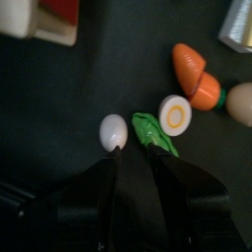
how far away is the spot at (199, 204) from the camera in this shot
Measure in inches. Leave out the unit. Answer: 2.7
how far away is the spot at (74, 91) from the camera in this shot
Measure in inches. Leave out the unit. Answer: 8.0
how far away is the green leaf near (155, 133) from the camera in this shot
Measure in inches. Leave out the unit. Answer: 7.8
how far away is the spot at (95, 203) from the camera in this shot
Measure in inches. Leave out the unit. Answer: 2.8
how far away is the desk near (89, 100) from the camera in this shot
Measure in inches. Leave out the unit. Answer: 8.2
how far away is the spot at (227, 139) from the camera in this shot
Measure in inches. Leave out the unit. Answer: 9.4
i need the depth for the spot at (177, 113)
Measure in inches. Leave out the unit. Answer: 7.6
